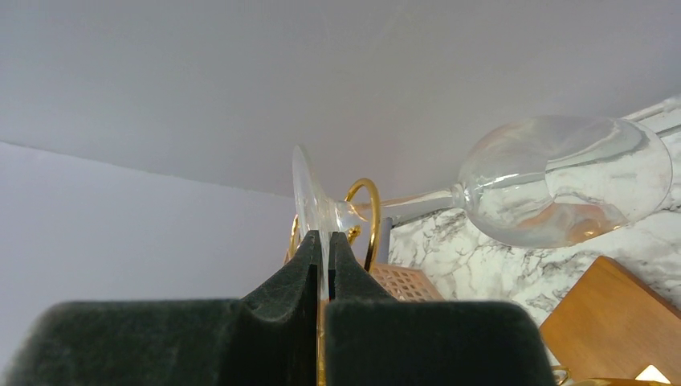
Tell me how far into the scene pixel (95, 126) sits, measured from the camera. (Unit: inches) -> 21.9 in
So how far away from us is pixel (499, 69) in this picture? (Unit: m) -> 0.340 m
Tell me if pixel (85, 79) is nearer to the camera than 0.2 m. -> no
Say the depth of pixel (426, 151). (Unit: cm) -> 53.1 cm
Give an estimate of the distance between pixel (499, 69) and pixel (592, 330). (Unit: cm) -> 28.1 cm
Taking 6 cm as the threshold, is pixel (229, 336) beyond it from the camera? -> no
